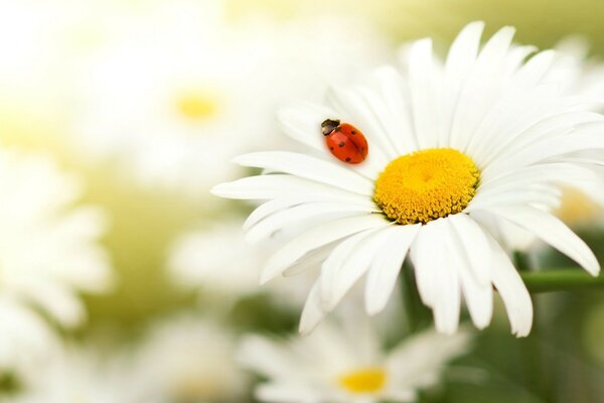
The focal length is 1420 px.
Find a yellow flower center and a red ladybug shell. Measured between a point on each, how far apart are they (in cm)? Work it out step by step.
Yellow flower center: pixel (426, 185), depth ≈ 18.3 cm
Red ladybug shell: pixel (345, 141), depth ≈ 19.1 cm
Offset in the image plane ≈ 1.2 cm
Depth offset = 19.1 - 18.3 = 0.8 cm
Distance = √(offset in the image plane² + depth offset²) = √(1.2² + 0.8²) = 1.4 cm
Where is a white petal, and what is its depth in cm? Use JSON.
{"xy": [278, 188], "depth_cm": 18.1}
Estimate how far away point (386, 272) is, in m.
0.17
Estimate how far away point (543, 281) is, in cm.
17.1
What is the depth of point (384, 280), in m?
0.16
